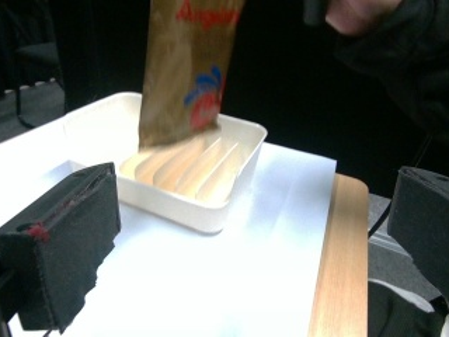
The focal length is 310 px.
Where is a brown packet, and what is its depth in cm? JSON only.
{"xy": [191, 24], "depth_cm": 21.2}
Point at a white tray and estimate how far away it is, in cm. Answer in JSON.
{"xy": [183, 187], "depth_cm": 34.7}
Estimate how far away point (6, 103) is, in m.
2.062
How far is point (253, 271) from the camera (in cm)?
32.0
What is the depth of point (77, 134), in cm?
39.3
